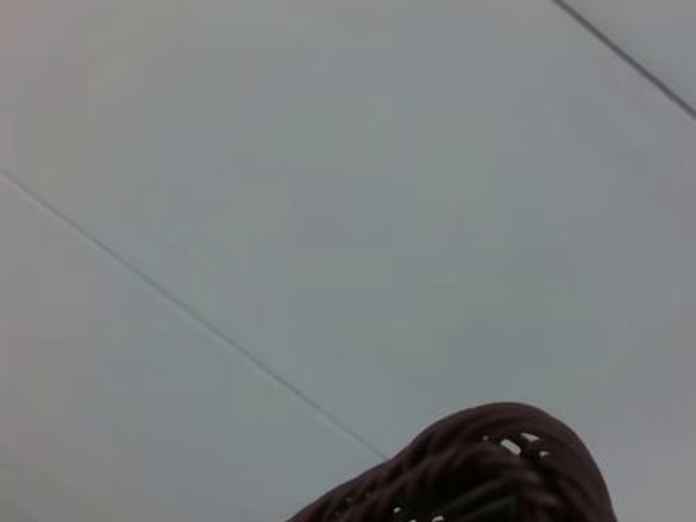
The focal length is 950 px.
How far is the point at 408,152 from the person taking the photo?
45.4cm

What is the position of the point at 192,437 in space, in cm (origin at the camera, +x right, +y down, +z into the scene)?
(-12.3, 14.0, 76.2)

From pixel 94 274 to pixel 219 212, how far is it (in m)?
0.145

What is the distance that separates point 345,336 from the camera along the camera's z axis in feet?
1.901

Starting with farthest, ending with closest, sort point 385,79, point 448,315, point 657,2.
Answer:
1. point 448,315
2. point 385,79
3. point 657,2

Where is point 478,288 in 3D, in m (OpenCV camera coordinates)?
(0.069, 0.014, 0.499)

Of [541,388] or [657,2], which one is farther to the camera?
[541,388]

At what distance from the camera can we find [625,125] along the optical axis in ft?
1.290

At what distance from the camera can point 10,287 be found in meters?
0.713

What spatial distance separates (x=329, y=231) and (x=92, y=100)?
5.69 inches

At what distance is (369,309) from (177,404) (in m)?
0.242

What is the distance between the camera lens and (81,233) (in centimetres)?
62.1

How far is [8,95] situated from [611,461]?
1.325ft

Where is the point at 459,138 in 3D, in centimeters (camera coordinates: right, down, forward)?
(5.1, -5.6, 43.6)

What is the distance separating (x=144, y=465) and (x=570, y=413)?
430 millimetres

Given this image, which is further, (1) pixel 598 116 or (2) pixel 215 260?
(2) pixel 215 260

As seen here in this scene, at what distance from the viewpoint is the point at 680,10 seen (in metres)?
0.350

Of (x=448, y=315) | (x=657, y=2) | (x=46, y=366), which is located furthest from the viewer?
(x=46, y=366)

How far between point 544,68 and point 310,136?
5.13 inches

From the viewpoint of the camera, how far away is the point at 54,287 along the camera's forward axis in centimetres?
68.5

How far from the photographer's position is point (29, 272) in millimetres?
687

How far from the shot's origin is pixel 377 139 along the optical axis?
458 millimetres
